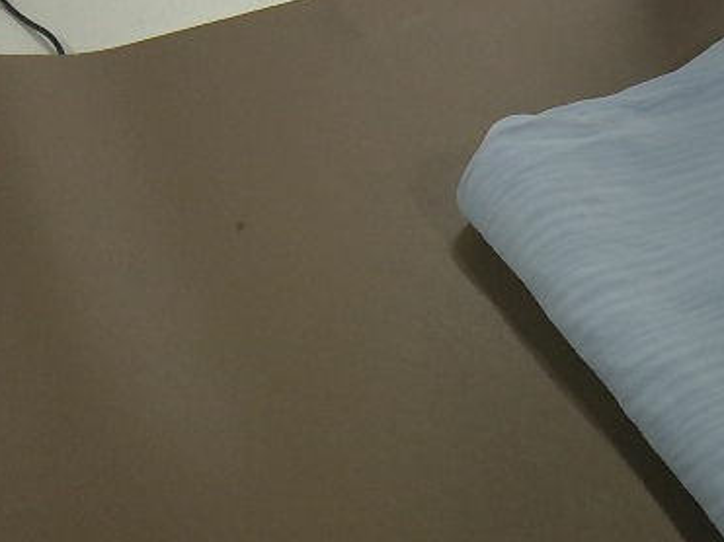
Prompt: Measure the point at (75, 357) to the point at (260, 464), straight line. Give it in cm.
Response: 7 cm

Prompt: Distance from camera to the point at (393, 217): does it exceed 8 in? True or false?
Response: true

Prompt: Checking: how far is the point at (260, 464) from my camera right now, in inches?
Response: 11 in

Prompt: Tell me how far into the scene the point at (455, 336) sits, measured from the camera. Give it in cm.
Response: 31 cm

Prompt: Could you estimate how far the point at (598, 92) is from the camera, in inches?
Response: 15 in

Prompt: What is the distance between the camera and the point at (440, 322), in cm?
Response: 31 cm

